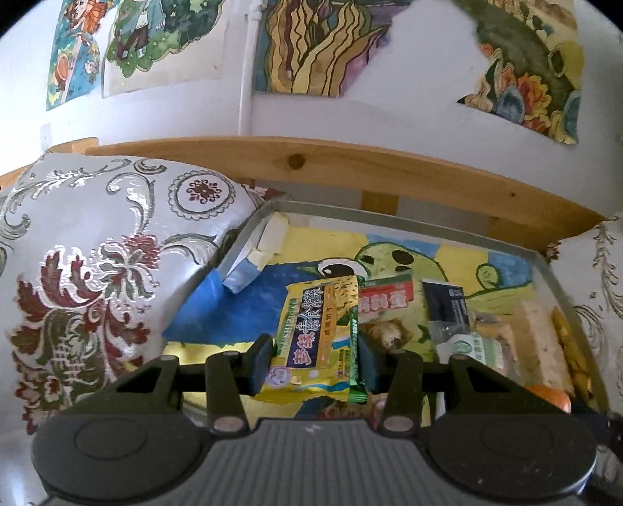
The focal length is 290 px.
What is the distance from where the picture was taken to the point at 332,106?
1.174ft

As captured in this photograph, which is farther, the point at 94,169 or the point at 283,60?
the point at 283,60

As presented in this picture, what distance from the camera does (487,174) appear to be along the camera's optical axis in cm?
30.8

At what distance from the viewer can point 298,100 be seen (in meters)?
0.358

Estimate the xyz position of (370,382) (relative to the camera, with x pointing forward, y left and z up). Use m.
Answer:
(0.107, -0.022, -0.045)

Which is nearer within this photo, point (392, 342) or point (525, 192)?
point (392, 342)

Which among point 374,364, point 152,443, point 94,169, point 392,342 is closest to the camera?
point 152,443

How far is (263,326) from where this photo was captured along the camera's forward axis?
235 mm

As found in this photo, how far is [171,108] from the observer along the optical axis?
0.375 meters

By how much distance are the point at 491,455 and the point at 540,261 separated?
35.8 centimetres

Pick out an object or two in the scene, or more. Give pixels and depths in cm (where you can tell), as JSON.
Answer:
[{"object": "yellow snack packet", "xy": [317, 338], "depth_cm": 13.9}, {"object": "grey tray", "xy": [407, 224], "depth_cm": 32.9}, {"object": "orange", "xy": [549, 396]}, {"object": "wooden rail", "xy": [350, 171], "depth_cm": 33.5}]

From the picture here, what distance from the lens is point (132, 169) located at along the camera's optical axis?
0.247 metres

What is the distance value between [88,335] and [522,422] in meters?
0.258

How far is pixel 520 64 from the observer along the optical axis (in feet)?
0.875

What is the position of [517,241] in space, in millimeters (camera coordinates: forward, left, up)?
(334, -288, 40)

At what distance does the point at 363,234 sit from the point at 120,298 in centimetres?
26.3

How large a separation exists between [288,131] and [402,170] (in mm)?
174

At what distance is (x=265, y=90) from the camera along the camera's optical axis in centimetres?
35.2
